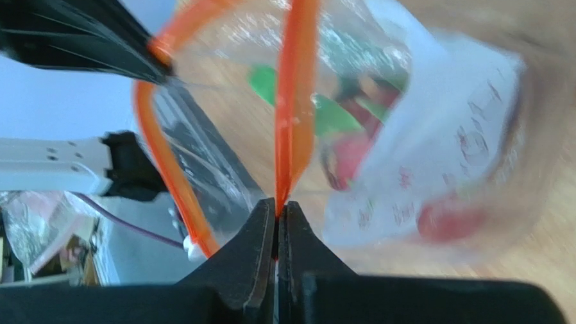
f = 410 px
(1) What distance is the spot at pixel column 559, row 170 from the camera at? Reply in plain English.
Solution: Estimated at 27.2 centimeters.
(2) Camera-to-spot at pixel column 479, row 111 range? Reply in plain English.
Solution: I'd estimate 28.7 centimeters.
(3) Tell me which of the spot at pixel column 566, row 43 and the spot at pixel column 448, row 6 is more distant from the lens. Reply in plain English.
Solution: The spot at pixel column 448, row 6 is farther.
